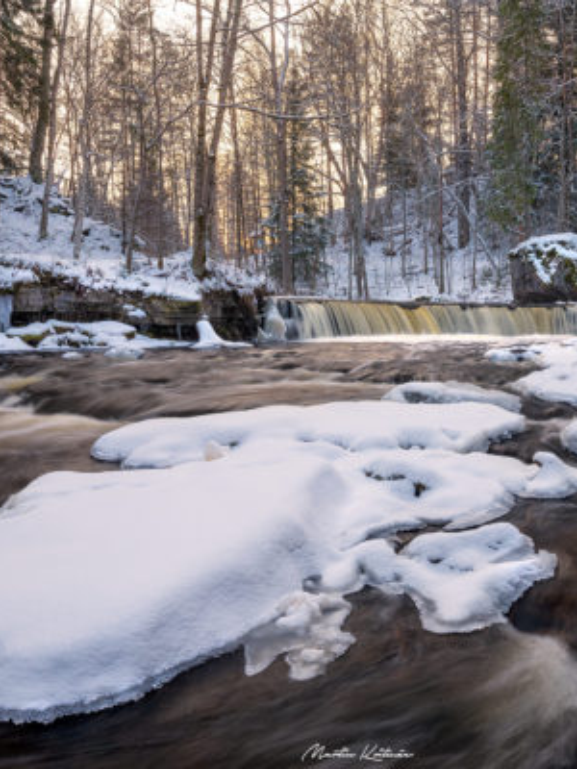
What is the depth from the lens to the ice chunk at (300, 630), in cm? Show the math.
Edge pixels: (250, 676), (340, 595)
Real size across the view ≈ 39.0 cm
Size in the image = √((340 − 250)² + (676 − 595)²) = 121 px
Focal length ≈ 550 px
Distance from the camera = focal length × real size ÷ size in the image = 550 × 39.0 ÷ 121 = 177.3 cm
